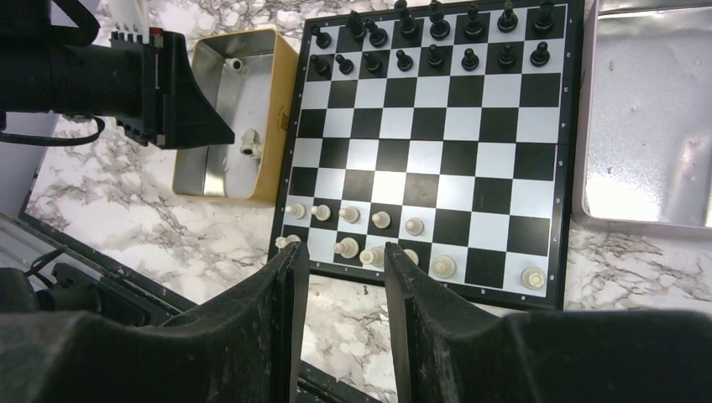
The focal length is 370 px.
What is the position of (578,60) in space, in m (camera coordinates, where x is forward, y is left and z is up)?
(0.308, -0.189, 0.122)

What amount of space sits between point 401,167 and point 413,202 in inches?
1.43

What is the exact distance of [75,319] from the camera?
0.034 meters

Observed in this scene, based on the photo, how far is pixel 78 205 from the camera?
1.757ft

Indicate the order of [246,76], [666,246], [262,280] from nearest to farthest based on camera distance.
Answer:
[262,280] → [666,246] → [246,76]

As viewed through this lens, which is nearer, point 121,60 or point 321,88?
point 121,60

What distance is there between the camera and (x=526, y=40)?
325 millimetres

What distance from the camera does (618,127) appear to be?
0.988 ft

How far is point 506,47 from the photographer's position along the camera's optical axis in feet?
1.029

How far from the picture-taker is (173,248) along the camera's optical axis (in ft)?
1.501

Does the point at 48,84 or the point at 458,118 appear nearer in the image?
the point at 48,84

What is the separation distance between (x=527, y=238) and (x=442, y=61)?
0.181m

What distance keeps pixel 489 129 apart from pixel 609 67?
11.3cm

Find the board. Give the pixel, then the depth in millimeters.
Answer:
[428,151], 342 millimeters

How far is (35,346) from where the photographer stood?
0.032 metres

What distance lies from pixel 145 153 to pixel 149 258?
14.6cm

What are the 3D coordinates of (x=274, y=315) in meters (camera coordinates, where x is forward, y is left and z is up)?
(0.090, 0.021, -0.028)

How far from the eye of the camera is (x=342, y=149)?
0.374 metres

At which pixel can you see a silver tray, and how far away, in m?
(646,127), 0.294 m
